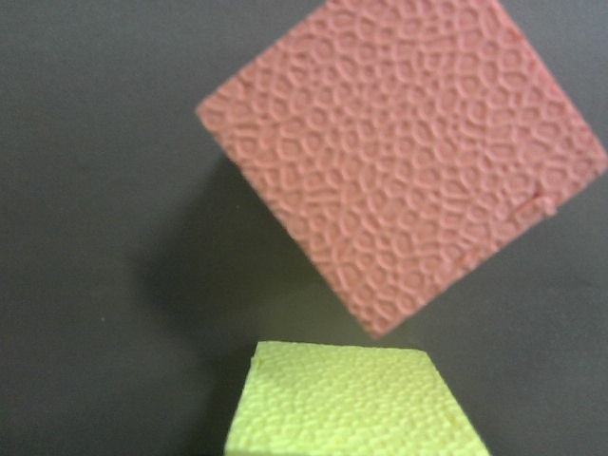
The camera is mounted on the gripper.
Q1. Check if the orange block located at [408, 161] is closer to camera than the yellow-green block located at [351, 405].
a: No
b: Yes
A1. b

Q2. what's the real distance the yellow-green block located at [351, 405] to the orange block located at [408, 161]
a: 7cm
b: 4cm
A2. a

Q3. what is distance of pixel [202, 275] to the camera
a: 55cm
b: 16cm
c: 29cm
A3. b

